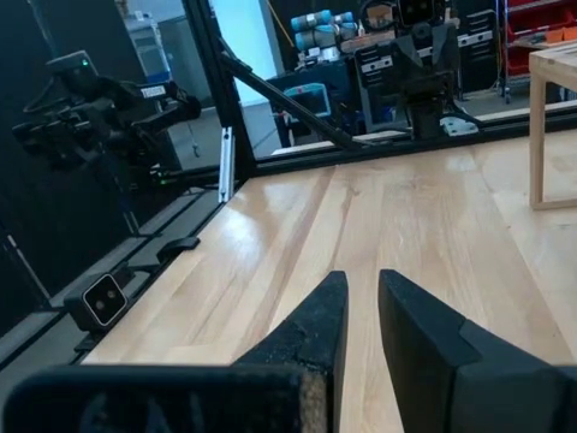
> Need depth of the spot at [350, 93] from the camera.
The spot at [350, 93] sits about 264 cm away.
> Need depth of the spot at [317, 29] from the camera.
The spot at [317, 29] sits about 253 cm away.
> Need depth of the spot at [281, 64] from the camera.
The spot at [281, 64] sits about 347 cm away.
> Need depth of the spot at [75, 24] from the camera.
The spot at [75, 24] sits about 274 cm away.
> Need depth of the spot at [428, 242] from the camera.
The spot at [428, 242] sits about 41 cm away.
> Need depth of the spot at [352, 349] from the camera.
The spot at [352, 349] sits about 31 cm away.
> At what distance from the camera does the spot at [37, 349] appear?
The spot at [37, 349] sits about 196 cm away.
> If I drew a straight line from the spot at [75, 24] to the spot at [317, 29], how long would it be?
Roughly 164 cm in a straight line.
